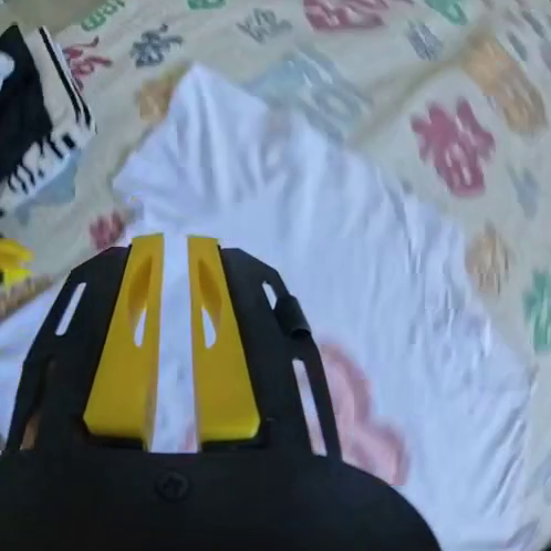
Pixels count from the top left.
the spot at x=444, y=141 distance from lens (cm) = 38.3
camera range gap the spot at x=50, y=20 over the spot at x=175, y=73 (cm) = 54.3
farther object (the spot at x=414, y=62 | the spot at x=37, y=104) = spot at x=414, y=62
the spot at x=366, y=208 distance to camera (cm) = 36.5
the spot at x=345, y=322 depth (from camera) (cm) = 35.3
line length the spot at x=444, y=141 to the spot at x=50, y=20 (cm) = 173.2
